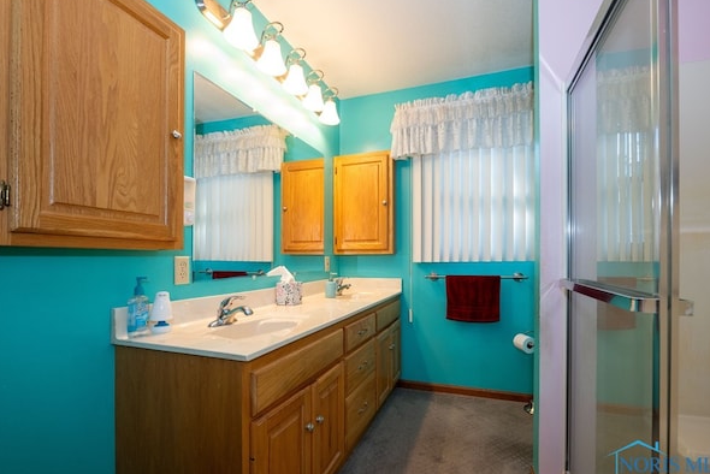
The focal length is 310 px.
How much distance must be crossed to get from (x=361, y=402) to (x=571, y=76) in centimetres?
185

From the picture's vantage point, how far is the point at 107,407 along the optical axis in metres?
1.05

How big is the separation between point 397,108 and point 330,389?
6.96 ft

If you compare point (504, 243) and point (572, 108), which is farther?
point (504, 243)

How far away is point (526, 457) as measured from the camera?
1667 millimetres

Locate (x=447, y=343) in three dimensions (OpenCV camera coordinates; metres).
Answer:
(0.74, 0.85, 2.48)

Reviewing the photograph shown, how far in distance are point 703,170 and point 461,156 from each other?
4.51ft

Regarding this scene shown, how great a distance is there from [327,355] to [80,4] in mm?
1353

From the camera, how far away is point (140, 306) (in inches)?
43.3

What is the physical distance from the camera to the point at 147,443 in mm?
1020

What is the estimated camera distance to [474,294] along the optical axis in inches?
90.1

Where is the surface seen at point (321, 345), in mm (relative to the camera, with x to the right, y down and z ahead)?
(-138, 457, 1302)

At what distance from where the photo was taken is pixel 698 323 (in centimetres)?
130

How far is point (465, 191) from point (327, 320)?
1.63 m

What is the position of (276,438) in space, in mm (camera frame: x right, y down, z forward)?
(-258, 661, 1015)

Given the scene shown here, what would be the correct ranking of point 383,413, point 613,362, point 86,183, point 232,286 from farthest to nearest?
point 383,413
point 232,286
point 613,362
point 86,183

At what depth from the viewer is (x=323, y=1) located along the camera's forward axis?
175 centimetres

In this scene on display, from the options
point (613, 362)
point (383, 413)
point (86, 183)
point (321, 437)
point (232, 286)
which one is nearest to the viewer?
point (86, 183)

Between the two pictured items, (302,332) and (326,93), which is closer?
(302,332)

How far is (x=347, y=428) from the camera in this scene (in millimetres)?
1533

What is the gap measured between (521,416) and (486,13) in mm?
2570

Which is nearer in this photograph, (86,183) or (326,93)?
(86,183)

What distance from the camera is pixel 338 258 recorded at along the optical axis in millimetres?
2776
